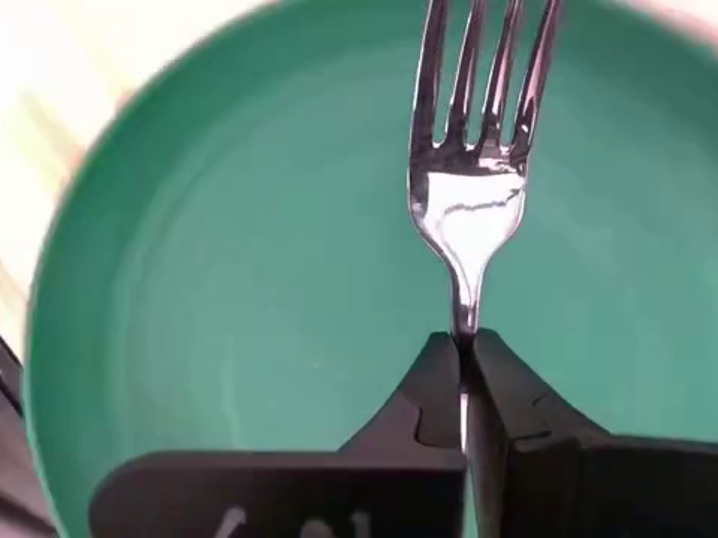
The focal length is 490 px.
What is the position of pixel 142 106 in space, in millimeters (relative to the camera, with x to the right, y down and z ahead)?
(-71, -53, 165)

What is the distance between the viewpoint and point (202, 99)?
165 millimetres

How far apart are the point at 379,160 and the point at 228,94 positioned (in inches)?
2.15

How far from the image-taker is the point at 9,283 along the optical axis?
19.8cm

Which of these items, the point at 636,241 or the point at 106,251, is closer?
the point at 636,241

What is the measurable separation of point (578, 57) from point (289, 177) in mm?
100

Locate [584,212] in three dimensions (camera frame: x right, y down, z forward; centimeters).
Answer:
(7.5, -1.9, 15.4)

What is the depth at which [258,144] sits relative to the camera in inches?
6.69

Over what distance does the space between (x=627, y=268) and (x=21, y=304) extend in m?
0.23

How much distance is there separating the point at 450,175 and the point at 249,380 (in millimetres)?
118

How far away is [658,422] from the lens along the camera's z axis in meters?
0.15

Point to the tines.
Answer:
[498,76]

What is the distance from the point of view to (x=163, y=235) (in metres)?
0.18

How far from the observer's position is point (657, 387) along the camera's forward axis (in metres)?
0.15

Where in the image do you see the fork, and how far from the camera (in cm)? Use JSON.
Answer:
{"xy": [470, 209], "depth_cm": 10.5}

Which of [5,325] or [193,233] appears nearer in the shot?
[193,233]

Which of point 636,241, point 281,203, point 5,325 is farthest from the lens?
point 5,325

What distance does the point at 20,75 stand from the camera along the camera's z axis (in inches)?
7.32

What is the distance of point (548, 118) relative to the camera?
148mm
